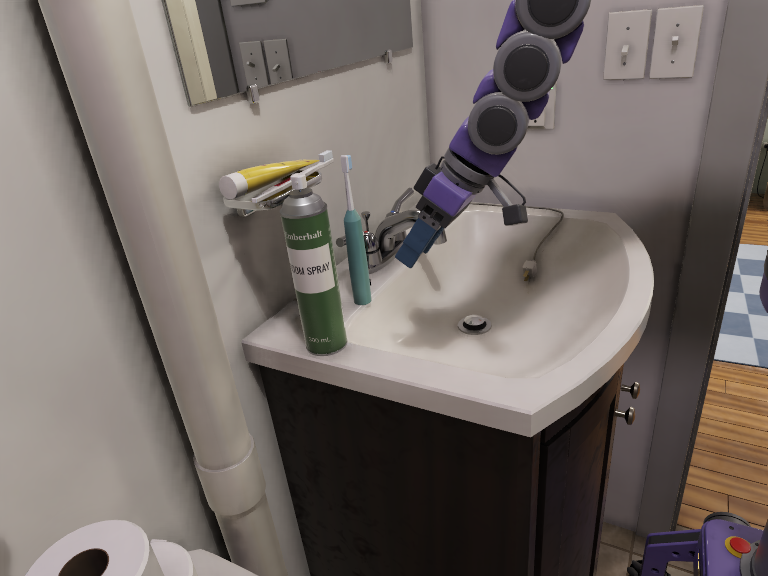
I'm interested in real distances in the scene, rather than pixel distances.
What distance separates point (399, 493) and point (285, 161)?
532mm

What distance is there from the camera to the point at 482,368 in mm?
845

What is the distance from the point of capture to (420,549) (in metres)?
0.863

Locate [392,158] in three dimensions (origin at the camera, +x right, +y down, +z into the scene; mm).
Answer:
(18, -269, 1133)

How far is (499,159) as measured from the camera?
0.657 meters

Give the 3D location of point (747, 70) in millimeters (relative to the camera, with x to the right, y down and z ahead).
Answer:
(619, -371, 930)

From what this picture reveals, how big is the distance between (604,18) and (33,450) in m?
1.103

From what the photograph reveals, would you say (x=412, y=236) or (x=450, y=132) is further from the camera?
(x=450, y=132)

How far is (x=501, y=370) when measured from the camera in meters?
0.829

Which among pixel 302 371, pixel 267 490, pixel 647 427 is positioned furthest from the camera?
pixel 647 427

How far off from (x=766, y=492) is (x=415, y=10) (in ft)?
5.365

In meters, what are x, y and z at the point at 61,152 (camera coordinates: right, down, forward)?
(-0.315, -0.133, 0.534)

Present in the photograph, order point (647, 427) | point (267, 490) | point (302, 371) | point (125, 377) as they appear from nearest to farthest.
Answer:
point (125, 377)
point (302, 371)
point (267, 490)
point (647, 427)

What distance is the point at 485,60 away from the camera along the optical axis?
1.136m

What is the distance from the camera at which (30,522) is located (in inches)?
22.06

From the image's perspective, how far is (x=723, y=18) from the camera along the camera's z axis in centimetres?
92.3

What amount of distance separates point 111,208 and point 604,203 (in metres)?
0.962

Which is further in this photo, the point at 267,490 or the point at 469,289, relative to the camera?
the point at 469,289

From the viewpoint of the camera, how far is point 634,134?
1067 millimetres

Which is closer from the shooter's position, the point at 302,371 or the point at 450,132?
the point at 302,371

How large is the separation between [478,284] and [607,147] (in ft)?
1.246

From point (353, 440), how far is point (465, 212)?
584 mm

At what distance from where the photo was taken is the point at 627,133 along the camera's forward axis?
107.2cm
